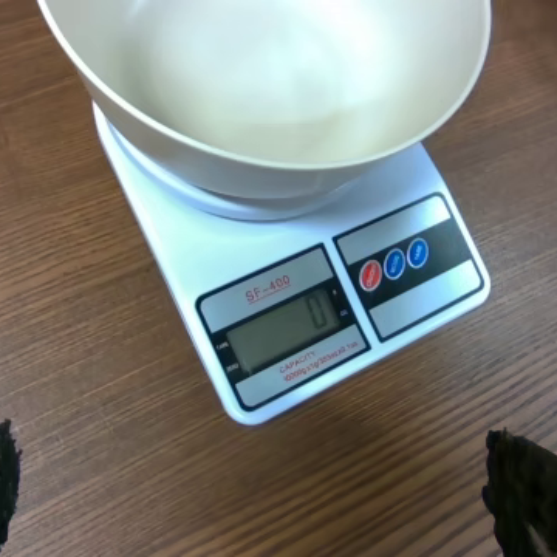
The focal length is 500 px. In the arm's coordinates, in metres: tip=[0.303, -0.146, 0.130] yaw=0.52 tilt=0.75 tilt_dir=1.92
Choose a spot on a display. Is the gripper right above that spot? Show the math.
Display: at (291, 328)
Where the gripper would land: (211, 439)
Offset right in the image ≈ 0.034 m
Offset up in the image ≈ 0.049 m
Image right, in the arm's axes = (cos(yaw), sin(yaw)) = (cos(0.52), sin(0.52)) = (0.868, 0.497)
Image up, in the arm's axes = (-sin(yaw), cos(yaw)) = (-0.497, 0.868)
Move = offset right × image right + offset up × image up = 0.034 × (0.868, 0.497) + 0.049 × (-0.497, 0.868) = (0.005, 0.059) m
Goal = tip + move = (0.303, -0.146) + (0.005, 0.059) = (0.308, -0.087) m
Length of the move = √(0.005² + 0.059²) = 0.059 m
Lined up (within 0.02 m)? 0.059 ≥ 0.02, so no
